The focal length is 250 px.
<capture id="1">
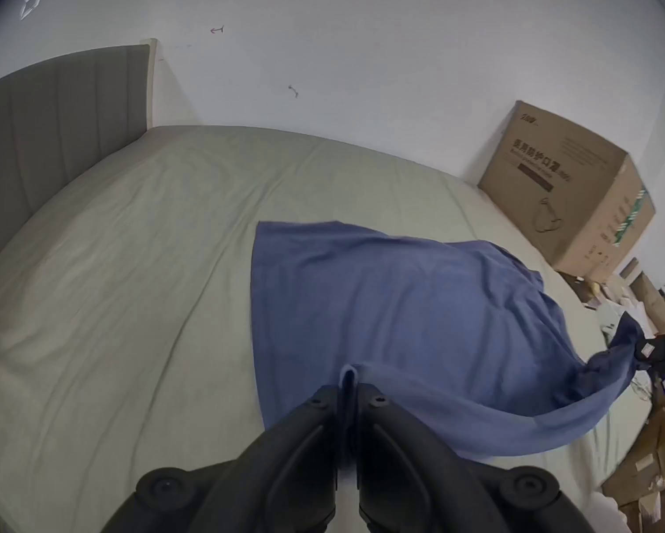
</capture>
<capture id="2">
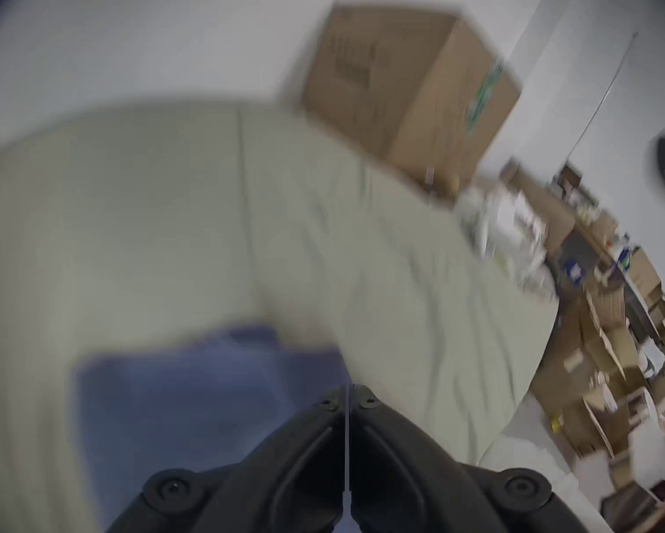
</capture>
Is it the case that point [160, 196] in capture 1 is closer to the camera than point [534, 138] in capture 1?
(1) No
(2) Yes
2
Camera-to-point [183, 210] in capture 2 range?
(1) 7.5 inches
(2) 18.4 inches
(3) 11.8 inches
3
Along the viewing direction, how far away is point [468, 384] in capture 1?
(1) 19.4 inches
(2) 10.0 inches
2
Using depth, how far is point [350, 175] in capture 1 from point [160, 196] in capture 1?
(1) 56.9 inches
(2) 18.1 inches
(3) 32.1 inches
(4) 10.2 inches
2
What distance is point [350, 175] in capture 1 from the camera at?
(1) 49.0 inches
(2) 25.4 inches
2
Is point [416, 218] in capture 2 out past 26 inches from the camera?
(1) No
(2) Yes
1
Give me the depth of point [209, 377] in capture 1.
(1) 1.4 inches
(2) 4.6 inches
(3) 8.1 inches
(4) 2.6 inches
3
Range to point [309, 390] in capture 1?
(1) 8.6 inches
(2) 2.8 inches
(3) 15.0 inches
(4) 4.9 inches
1
